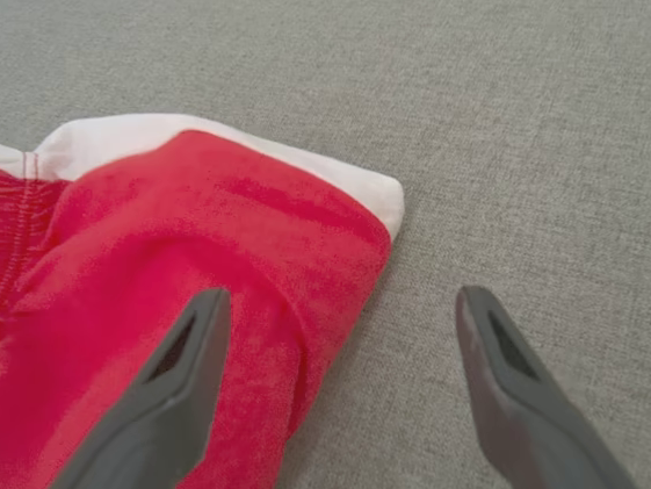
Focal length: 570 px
<question>Ranking the spot at <637, 368> and the spot at <156, 19> by distance from the camera, which comes out farther? Tell me briefly.</question>
<answer>I think the spot at <156, 19>.</answer>
<question>Ranking the spot at <536, 380> and the spot at <304, 468> by distance from the camera, which comes out farther? Tell me briefly.</question>
<answer>I think the spot at <304, 468>.</answer>
<question>Ranking the spot at <178, 2> and the spot at <482, 484> by distance from the camera, which comes out farther? Tell me briefly.</question>
<answer>I think the spot at <178, 2>.</answer>
<question>How far into the scene is the spot at <295, 56>, counting from the camera? Tell me briefly.</question>
<answer>That's 0.247 m.</answer>
<question>Compute the norm of the vector from the spot at <536, 380> to the spot at <295, 56>. Tell me briefly.</question>
<answer>0.198 m or so.</answer>
<question>Give me the direct distance from the spot at <637, 368> to the spot at <482, 484>. Tell me briefly.</question>
<answer>The distance is about 0.048 m.</answer>
